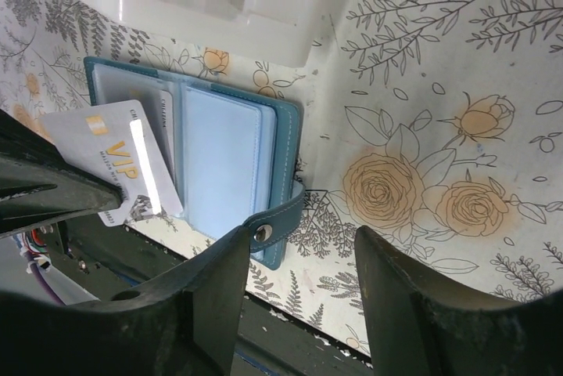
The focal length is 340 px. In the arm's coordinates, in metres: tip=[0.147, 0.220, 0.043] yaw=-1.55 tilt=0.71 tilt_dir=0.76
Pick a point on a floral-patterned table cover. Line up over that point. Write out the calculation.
Floral-patterned table cover: pixel (462, 94)
Where the gripper would land: (339, 202)
Gap right in the picture ≈ 0.053 m
Gap up in the picture ≈ 0.058 m
Picture right, in the arm's axes = (cos(yaw), sin(yaw)) = (cos(-1.55), sin(-1.55)) = (0.021, -1.000)
Picture up, in the arm's axes = (-sin(yaw), cos(yaw)) = (1.000, 0.021)
Move = gap right × picture right + gap up × picture up = 0.053 × (0.021, -1.000) + 0.058 × (1.000, 0.021) = (0.059, -0.052) m
Goal = tip + move = (0.147, 0.220) + (0.059, -0.052) = (0.206, 0.168) m
Length of the move = √(0.059² + (-0.052)²) = 0.079 m
Lined up before moving (within 0.02 m)? 0.079 ≥ 0.02, so no
